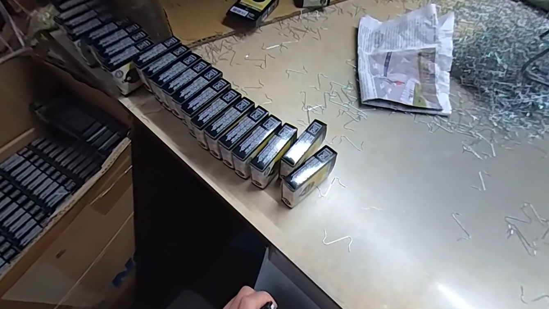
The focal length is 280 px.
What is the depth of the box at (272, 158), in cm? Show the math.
Edge pixels: (286, 122), (255, 186)
Actual size ≈ 8.9 cm
Apparent size = √((286 − 255)² + (186 − 122)²) = 71 px
Distance = focal length × actual size ÷ apparent size = 280 × 8.9 ÷ 71 = 35.1 cm
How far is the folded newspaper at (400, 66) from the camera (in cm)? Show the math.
Edge pixels: (429, 4), (429, 114)
Actual size ≈ 17.8 cm
Apparent size = 114 − 4 = 110 px
Distance = focal length × actual size ÷ apparent size = 280 × 17.8 ÷ 110 = 45.3 cm
